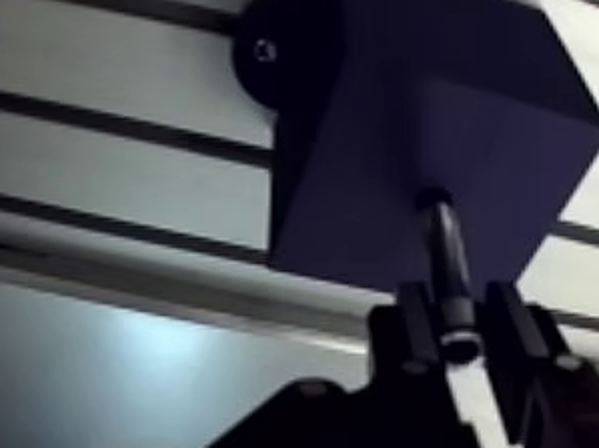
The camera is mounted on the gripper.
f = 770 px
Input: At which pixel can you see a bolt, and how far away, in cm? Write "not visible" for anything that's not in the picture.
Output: (443, 255), 18.6 centimetres
